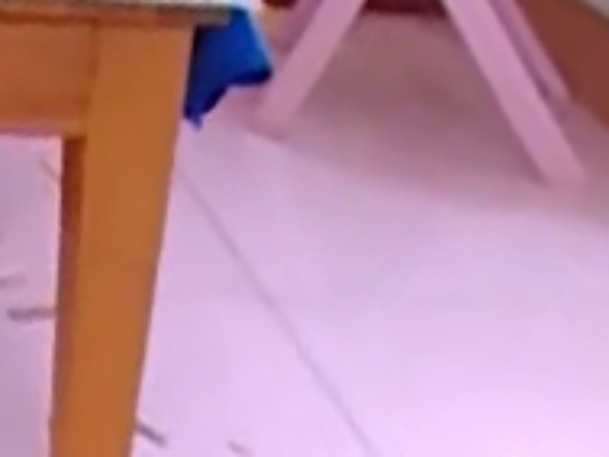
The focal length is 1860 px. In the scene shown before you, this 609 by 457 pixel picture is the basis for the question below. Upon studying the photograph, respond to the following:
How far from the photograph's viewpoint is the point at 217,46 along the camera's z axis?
110.4 centimetres

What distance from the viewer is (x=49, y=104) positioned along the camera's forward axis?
1068 mm

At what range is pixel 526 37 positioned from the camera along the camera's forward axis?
211.7 centimetres

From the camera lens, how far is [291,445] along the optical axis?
1485mm

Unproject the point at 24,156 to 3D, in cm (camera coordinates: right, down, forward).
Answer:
(-23.3, -6.1, 154.1)

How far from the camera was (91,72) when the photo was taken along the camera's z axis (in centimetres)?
106.6

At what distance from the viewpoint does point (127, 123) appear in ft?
3.65

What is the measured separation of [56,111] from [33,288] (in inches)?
22.18

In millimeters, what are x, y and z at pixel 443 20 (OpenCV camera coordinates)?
(156, -237, 2162)

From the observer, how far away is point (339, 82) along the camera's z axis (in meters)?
2.19

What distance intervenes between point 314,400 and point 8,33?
0.60 metres

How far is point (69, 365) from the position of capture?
1.20 metres

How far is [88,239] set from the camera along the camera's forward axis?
3.788 feet

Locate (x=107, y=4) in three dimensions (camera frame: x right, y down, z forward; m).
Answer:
(-0.110, -0.127, 1.046)
